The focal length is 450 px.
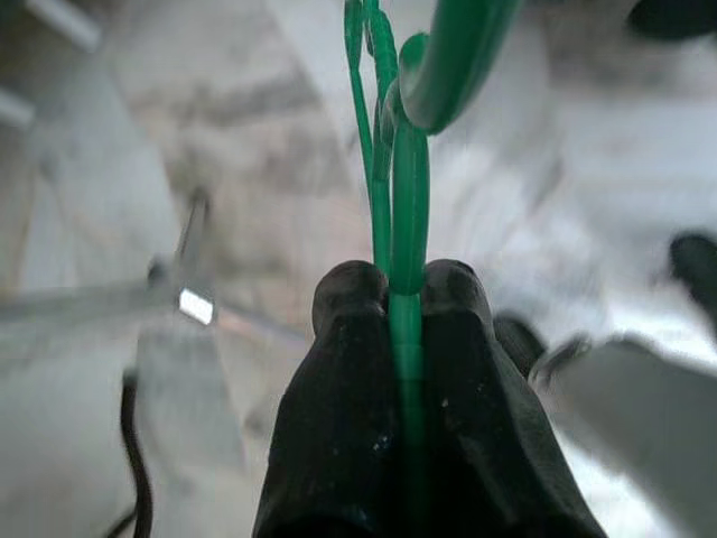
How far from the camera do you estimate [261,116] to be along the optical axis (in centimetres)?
72.5

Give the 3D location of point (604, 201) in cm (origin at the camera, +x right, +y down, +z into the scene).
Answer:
(33.8, -9.8, 61.3)

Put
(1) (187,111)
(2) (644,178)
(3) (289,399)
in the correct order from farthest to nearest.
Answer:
(1) (187,111) > (2) (644,178) > (3) (289,399)

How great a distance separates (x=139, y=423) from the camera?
0.731 metres

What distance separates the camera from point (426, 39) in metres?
0.073

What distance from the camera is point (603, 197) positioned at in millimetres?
613

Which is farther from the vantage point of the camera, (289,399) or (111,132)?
(111,132)

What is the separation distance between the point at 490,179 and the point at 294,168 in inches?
11.58

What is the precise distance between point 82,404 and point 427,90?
0.903 metres

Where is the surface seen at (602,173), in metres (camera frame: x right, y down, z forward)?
(0.337, -0.137, 0.616)

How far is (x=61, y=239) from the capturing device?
0.812 meters

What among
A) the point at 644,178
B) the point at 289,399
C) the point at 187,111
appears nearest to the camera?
the point at 289,399

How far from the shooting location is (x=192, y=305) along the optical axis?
377mm

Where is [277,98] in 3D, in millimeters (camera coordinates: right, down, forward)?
(-130, -280, 721)

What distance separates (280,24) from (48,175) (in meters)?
0.507

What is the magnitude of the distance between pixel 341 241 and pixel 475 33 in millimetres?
606

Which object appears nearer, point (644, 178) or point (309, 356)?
point (309, 356)

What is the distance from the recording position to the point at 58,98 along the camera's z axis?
83.0cm

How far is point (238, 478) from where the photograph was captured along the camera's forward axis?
26.19 inches

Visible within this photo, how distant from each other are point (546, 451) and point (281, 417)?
3.6 centimetres

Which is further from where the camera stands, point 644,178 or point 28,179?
point 28,179

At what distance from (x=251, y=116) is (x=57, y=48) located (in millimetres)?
436

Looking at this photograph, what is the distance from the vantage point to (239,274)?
0.696m
